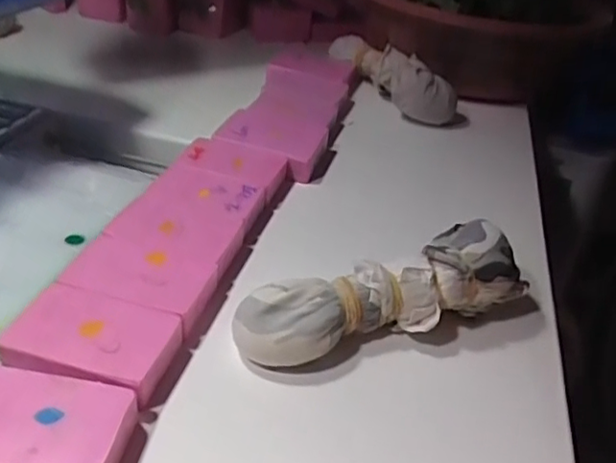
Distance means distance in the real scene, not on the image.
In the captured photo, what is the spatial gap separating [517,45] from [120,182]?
0.34 meters

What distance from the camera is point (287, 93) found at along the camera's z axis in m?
0.53

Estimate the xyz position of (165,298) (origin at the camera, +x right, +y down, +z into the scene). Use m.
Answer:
(-0.071, 0.033, 0.300)

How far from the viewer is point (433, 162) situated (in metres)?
0.57

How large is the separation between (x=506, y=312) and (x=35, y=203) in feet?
0.93

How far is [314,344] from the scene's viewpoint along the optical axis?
28.5cm

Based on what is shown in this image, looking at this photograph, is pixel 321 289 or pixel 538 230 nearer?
pixel 321 289

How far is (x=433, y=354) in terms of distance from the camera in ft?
1.03

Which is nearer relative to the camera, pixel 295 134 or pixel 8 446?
pixel 8 446

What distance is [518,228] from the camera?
0.66m

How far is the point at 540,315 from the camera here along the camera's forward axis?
1.133 feet

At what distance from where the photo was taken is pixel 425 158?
1.858 ft

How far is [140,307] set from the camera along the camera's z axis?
293 millimetres

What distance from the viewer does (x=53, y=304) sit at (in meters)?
0.29

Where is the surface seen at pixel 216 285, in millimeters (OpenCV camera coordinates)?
(-49, 29, 323)

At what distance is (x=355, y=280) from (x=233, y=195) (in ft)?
0.37

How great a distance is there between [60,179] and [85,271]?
0.374 ft

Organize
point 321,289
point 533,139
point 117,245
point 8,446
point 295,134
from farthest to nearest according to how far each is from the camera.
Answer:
point 533,139, point 295,134, point 117,245, point 321,289, point 8,446

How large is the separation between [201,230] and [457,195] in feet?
1.12

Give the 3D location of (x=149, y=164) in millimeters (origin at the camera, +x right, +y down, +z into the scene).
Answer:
(-123, -52, 469)

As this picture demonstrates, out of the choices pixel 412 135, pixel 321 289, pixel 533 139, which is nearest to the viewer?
pixel 321 289

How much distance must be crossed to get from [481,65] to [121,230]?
34.6 centimetres
